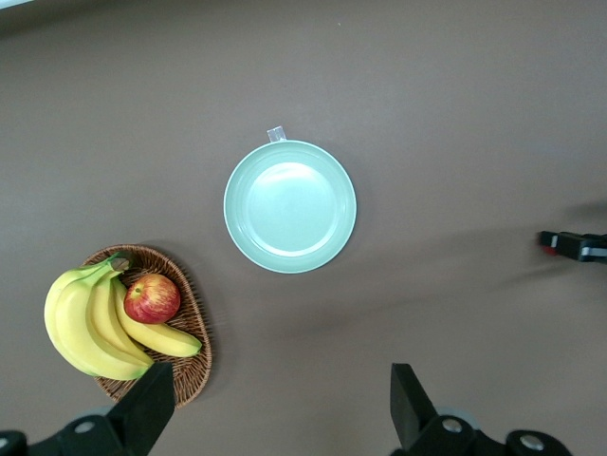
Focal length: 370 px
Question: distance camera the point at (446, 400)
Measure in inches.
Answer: 23.3 inches

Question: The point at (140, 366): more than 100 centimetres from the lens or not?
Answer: no

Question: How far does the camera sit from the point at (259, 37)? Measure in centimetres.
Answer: 54.5 centimetres

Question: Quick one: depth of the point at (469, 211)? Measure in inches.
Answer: 21.9 inches

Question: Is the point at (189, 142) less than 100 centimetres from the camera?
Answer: yes

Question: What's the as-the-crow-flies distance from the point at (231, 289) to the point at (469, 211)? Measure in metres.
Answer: 0.390 metres

